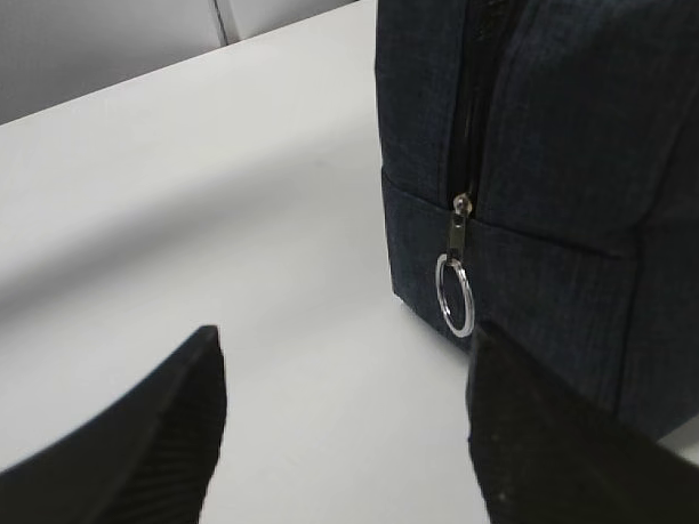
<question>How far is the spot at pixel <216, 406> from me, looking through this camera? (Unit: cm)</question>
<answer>11.1 cm</answer>
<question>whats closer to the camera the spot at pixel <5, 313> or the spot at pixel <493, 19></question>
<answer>the spot at pixel <493, 19></answer>
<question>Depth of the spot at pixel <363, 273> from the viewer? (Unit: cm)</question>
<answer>32.6 cm</answer>
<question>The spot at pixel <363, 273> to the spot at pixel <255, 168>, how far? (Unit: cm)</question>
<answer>17.3 cm</answer>
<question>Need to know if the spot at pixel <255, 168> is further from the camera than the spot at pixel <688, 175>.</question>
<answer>yes</answer>
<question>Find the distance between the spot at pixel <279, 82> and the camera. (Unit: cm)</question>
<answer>59.6 cm</answer>
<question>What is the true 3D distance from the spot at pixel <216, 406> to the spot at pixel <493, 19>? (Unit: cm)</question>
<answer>12.4 cm</answer>
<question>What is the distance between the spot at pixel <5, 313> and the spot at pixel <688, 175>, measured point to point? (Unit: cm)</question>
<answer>38.0 cm</answer>
